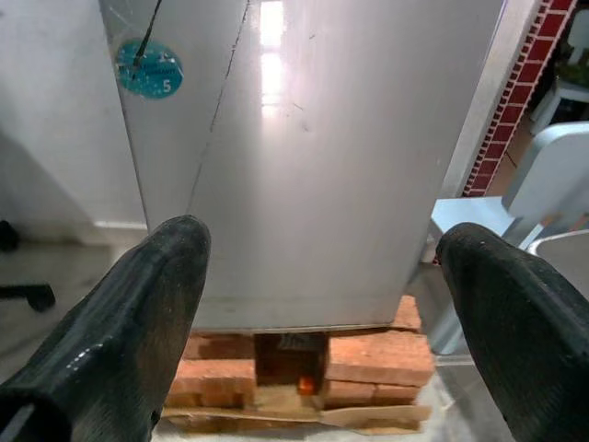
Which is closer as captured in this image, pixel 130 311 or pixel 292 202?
pixel 130 311

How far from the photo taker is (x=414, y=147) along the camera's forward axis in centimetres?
50.0

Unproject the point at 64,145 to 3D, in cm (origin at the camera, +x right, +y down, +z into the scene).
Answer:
(-59.9, -19.1, 96.7)

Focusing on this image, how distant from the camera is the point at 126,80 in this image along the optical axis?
1.359 feet

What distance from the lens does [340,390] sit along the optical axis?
763 millimetres

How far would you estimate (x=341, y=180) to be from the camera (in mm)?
519

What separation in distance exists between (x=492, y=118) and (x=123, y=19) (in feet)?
2.837

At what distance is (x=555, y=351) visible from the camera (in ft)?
0.200

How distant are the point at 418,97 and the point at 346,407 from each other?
64.7 centimetres

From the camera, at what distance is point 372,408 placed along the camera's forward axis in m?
0.774

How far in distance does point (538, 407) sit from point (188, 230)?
0.259 feet

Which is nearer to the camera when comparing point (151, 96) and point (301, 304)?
point (151, 96)

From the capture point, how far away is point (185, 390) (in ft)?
2.488

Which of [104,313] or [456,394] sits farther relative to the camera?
[456,394]

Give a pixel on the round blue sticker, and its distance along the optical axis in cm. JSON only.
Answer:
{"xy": [149, 69], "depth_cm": 40.8}

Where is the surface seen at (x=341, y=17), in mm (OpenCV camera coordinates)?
(52, -214, 395)

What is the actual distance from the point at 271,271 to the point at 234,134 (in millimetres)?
249

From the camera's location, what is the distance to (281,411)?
32.13 inches
